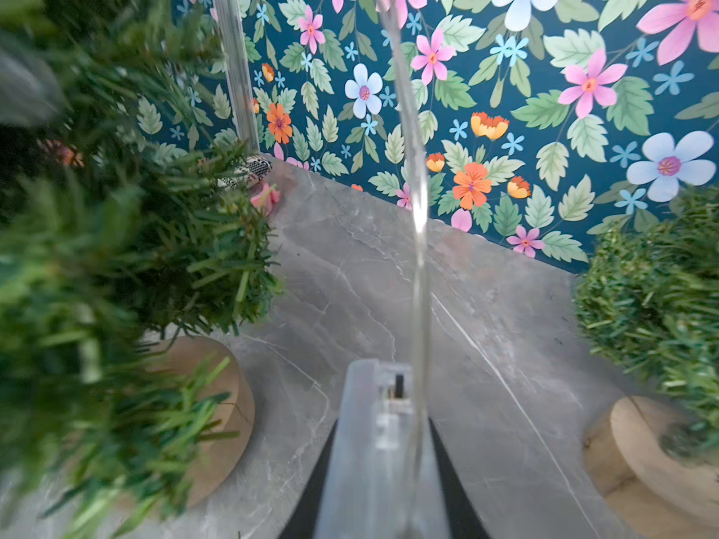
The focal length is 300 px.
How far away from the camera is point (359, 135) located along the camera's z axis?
0.625 meters

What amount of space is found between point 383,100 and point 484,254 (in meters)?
0.325

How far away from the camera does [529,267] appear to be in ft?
1.645

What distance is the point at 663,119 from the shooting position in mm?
351

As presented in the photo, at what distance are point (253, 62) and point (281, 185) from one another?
0.290m

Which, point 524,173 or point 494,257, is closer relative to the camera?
point 524,173

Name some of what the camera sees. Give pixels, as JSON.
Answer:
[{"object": "stiff clear box", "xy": [367, 406]}]

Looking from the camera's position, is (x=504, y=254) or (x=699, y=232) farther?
(x=504, y=254)

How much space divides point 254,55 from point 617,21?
0.674 m

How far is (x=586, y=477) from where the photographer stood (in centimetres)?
26.9

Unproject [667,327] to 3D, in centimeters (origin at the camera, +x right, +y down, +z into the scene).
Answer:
(16.5, 2.9, 15.4)

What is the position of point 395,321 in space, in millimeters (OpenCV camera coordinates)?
(49, 63, 397)

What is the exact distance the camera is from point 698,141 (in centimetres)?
34.2

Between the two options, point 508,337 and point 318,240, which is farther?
point 318,240

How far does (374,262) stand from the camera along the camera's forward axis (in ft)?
1.605

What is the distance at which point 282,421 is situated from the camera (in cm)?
29.7

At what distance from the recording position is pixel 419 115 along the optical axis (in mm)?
529

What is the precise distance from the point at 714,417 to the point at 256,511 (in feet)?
0.960
